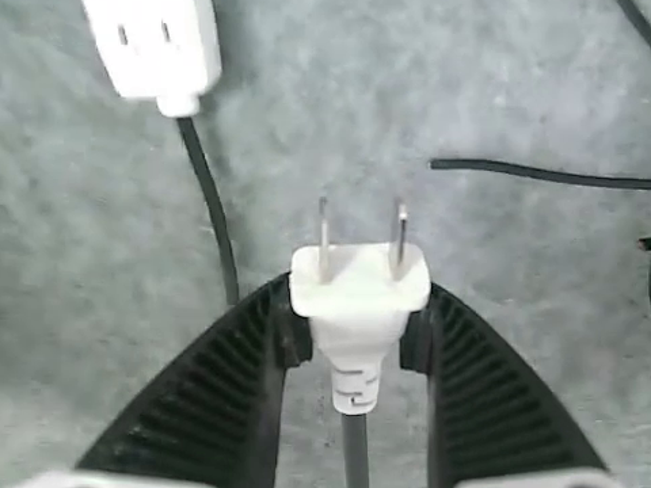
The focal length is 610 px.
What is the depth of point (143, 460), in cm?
7.9
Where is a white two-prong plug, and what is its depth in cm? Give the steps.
Pixel: (358, 292)
Edge pixels: (291, 268), (404, 324)
Size in the image = √((404 - 291)² + (324 - 268)²) = 126 px
Real size ≈ 2.5 cm
Depth = focal length · real size / size in the image = 610 · 2.5 / 126 = 12.1 cm
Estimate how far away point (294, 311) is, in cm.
11.8
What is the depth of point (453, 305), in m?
0.12
